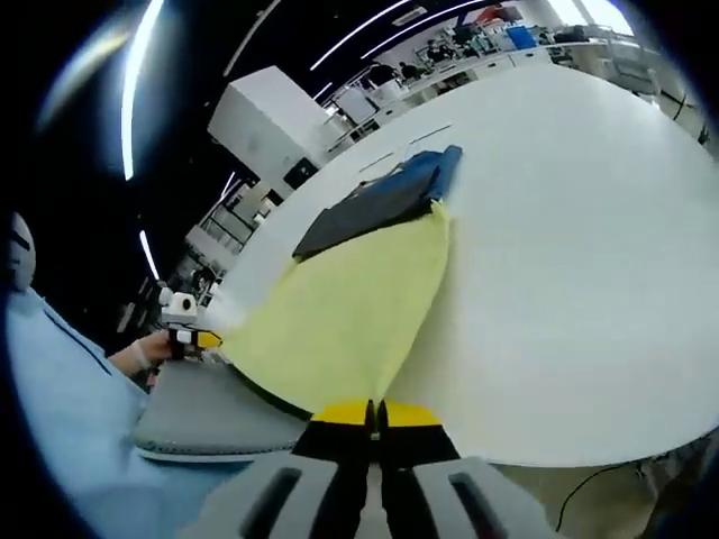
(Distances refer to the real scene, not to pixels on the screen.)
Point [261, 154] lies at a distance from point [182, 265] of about 3.70 metres.
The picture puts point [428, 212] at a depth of 0.24 metres.
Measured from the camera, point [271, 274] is 0.56 metres away.
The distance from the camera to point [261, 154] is 2.63 metres.
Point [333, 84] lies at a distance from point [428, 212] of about 6.02 metres.
